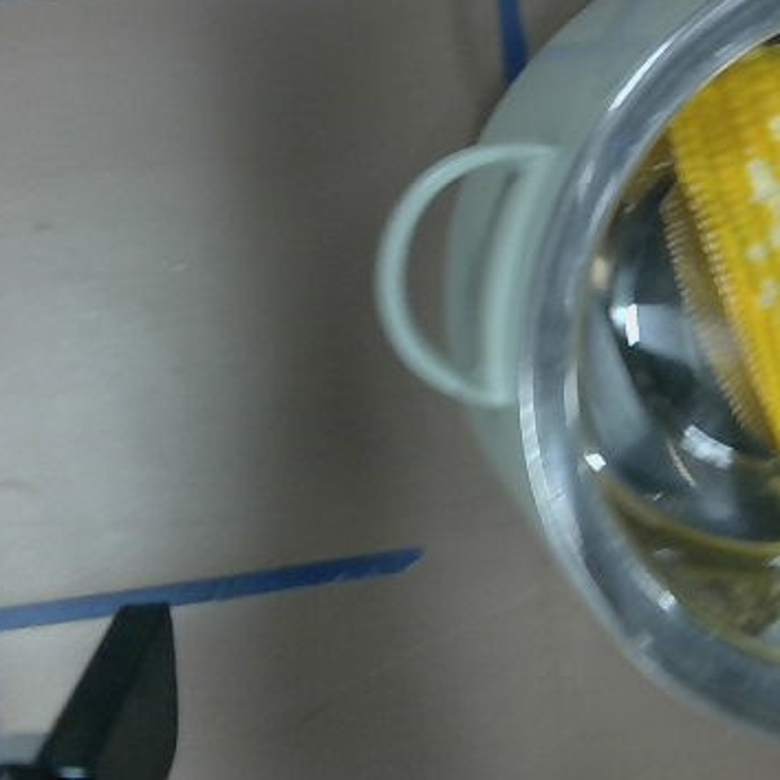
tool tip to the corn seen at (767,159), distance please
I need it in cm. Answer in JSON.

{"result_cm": 22.4}

